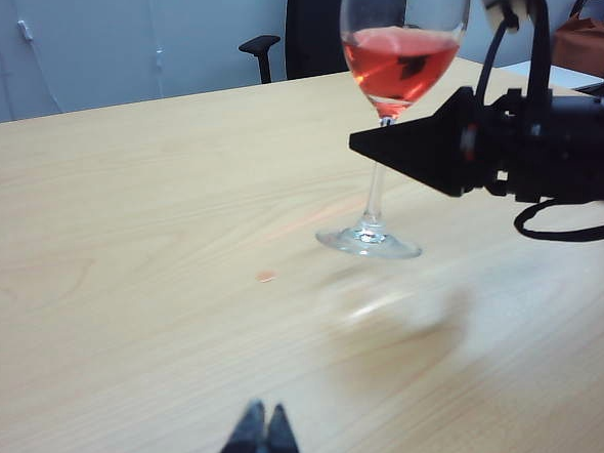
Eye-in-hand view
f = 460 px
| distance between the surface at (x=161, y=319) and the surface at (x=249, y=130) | 34.0 centimeters |
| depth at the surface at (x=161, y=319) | 30.8 centimeters |
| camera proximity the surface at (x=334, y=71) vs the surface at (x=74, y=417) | The surface at (x=74, y=417) |
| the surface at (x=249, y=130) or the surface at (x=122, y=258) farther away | The surface at (x=249, y=130) |
